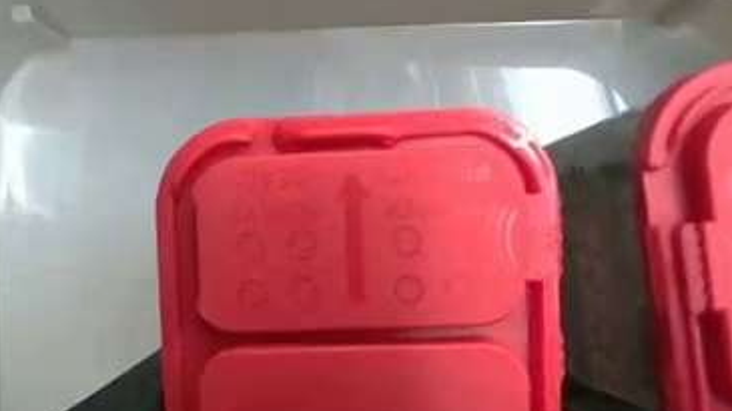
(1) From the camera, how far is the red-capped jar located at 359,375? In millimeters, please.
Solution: 72 mm.
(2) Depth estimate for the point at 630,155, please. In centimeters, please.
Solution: 8.2 cm.
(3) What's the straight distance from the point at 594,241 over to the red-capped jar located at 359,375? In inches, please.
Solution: 1.6 in.
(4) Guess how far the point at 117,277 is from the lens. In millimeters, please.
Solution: 150 mm.
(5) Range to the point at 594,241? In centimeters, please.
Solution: 9.3 cm.
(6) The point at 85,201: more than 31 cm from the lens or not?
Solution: No.
